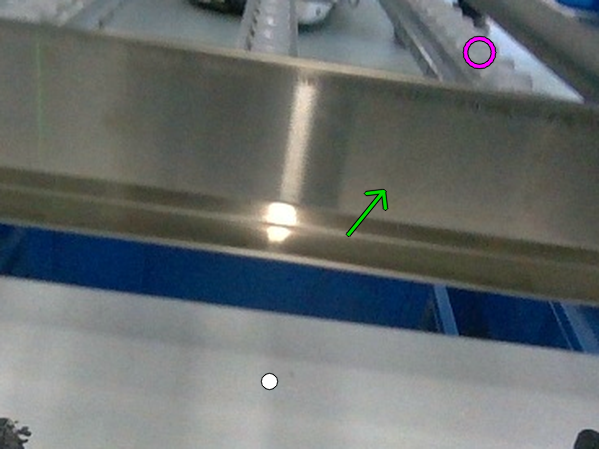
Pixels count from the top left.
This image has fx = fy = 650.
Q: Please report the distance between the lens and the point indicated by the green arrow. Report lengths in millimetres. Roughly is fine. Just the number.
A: 311
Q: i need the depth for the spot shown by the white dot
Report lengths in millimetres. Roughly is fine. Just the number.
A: 365
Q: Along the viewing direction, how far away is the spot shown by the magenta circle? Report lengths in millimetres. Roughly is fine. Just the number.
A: 502
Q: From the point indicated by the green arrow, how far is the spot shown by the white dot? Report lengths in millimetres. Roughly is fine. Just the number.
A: 130
